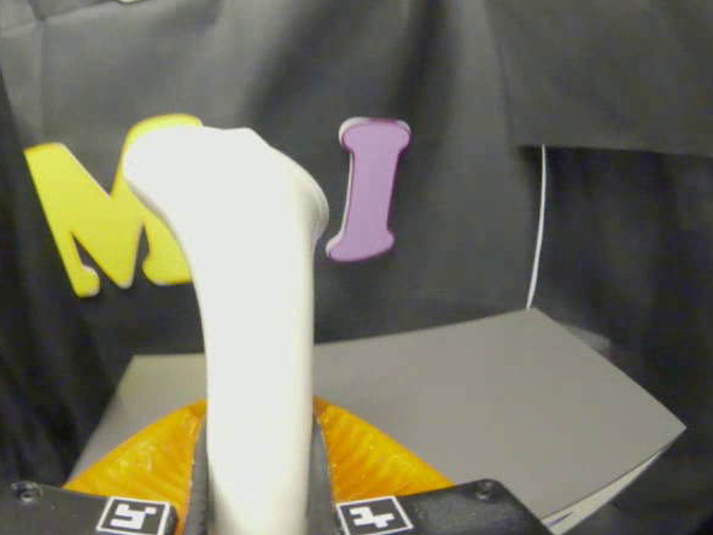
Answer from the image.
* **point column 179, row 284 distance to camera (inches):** 24.6
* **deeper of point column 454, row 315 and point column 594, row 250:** point column 454, row 315
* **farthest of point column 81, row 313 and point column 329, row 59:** point column 329, row 59
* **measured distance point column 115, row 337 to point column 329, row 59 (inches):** 27.9
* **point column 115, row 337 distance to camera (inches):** 24.1
